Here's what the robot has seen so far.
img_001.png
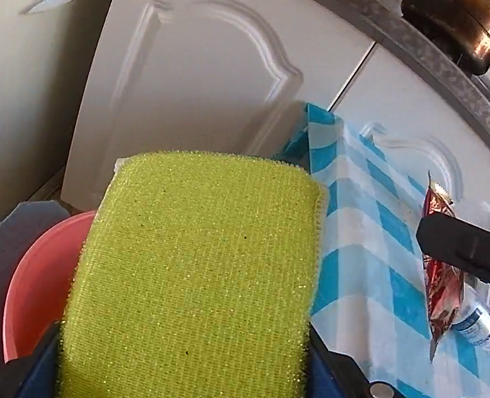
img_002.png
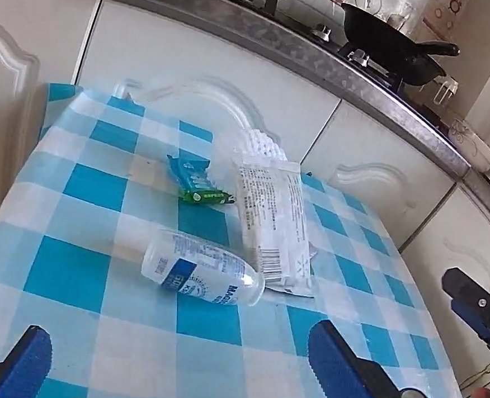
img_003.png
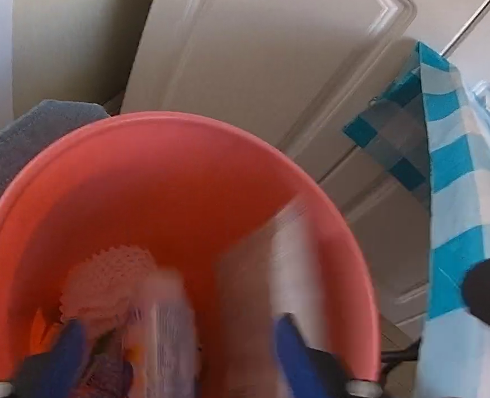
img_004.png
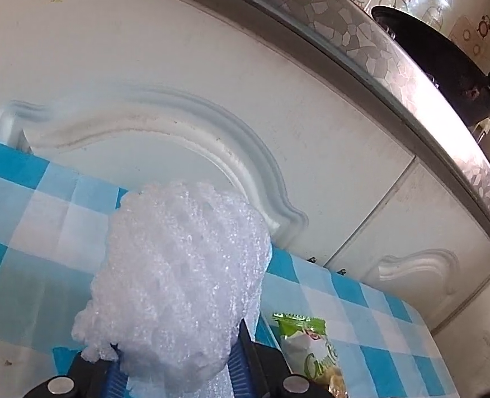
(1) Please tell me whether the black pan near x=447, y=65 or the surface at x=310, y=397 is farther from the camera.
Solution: black pan near x=447, y=65
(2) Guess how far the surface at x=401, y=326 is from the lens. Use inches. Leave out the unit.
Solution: 15
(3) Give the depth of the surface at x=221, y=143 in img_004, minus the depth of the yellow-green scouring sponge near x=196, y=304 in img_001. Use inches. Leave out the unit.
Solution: 6
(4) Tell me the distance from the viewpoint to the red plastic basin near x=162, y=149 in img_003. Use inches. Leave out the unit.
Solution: 8
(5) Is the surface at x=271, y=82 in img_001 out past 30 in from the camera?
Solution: No.
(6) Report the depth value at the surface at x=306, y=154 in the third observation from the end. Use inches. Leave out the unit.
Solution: 24
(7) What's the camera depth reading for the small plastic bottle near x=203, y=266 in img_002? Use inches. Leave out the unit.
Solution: 10
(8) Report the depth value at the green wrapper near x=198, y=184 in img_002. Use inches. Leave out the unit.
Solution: 15
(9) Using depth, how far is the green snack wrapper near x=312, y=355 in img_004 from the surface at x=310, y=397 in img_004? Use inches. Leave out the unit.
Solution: 5
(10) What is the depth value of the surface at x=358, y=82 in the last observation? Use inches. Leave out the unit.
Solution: 10
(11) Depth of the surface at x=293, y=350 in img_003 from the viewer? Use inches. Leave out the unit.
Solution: 4
